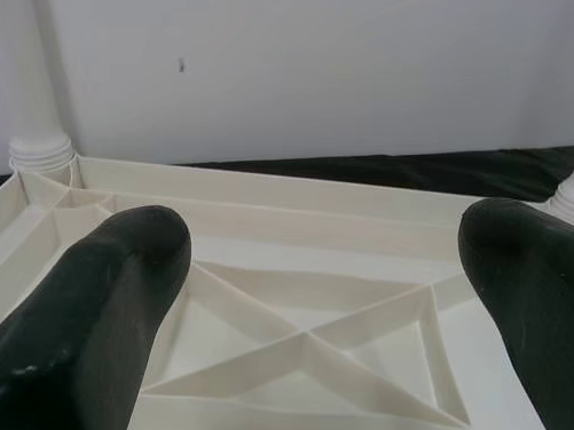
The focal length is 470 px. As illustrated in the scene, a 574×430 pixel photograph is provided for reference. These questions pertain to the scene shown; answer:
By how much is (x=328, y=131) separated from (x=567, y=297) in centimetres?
48.5

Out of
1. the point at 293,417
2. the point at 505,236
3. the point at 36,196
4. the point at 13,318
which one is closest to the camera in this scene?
the point at 13,318

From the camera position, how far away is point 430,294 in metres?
0.347

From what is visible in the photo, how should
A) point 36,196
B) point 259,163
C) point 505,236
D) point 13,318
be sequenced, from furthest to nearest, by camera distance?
point 259,163 > point 36,196 > point 505,236 > point 13,318

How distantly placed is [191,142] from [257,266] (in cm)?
19.3

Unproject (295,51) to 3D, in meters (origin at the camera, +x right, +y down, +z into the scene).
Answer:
(0.008, -0.171, 0.478)

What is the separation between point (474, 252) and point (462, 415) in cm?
20.6

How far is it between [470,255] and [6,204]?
38.1 cm

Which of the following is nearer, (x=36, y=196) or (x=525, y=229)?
(x=525, y=229)

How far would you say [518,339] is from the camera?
0.272 feet

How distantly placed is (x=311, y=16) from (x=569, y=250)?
1.445 feet

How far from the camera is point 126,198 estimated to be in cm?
40.1

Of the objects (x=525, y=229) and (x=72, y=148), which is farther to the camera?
(x=72, y=148)

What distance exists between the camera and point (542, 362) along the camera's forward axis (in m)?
0.076

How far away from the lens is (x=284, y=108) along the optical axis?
0.509 meters

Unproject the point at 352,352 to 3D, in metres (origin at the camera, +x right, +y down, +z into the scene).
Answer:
(0.042, 0.088, 0.307)

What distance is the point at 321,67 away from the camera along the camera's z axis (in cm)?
49.6

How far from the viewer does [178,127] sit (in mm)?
483

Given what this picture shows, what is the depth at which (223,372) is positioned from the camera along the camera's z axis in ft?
0.910

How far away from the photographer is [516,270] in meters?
0.083

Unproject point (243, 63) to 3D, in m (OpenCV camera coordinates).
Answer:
(-0.045, -0.155, 0.469)

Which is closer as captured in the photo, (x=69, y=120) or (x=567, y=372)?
(x=567, y=372)

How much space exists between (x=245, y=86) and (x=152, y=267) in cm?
42.3
